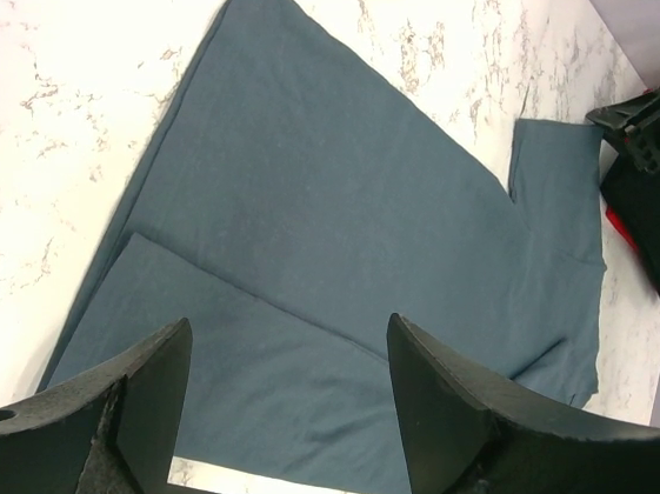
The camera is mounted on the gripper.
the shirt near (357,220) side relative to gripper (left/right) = Right.
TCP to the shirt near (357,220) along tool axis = 21.4 centimetres.
